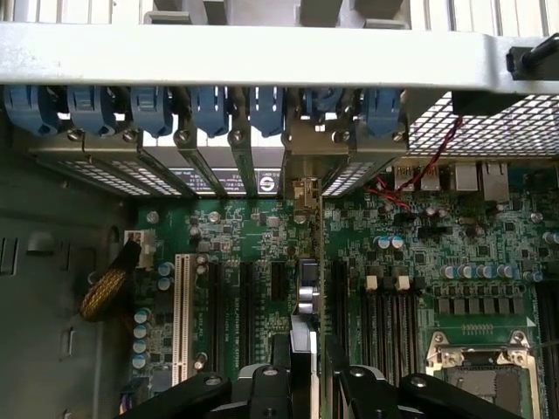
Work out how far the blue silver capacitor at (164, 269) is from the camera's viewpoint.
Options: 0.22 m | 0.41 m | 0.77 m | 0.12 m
0.22 m
